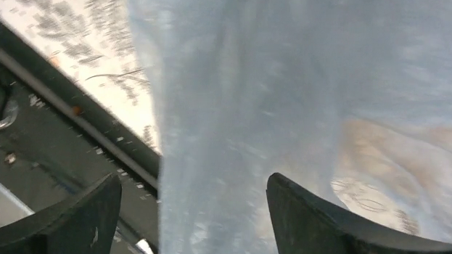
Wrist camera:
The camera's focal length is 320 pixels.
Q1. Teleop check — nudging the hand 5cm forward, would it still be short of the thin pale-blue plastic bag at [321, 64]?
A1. Yes.

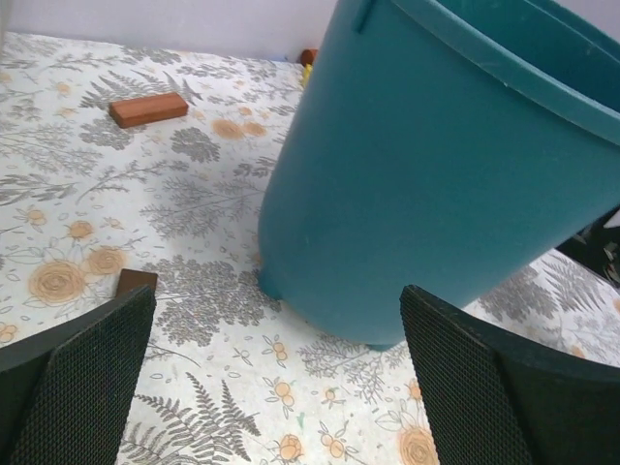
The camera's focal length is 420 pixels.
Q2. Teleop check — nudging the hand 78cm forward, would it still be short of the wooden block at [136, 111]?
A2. No.

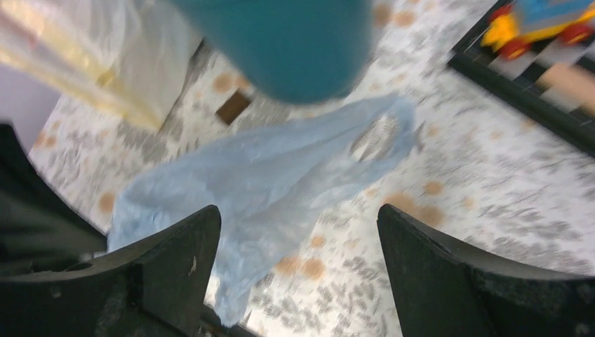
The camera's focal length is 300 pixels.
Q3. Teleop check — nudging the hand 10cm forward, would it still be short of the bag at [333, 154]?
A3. Yes.

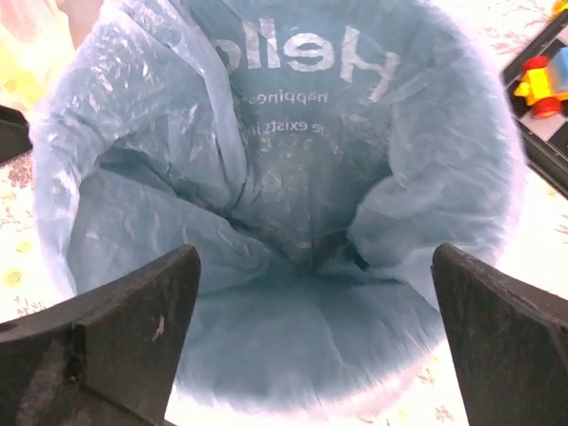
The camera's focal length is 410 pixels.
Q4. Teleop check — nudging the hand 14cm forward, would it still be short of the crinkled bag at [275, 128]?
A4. Yes.

